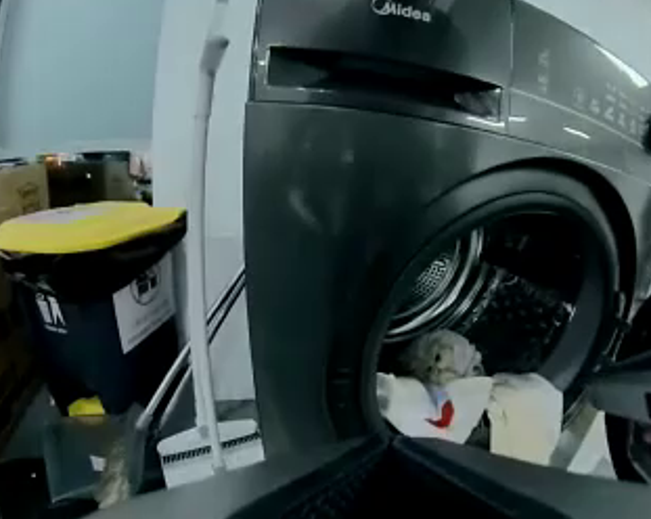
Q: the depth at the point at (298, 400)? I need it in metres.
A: It's 0.291 m away.
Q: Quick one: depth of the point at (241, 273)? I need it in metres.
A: It's about 0.720 m away.
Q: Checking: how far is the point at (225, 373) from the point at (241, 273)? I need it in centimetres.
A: Around 35.2 cm.
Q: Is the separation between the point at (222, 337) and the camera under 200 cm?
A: Yes.
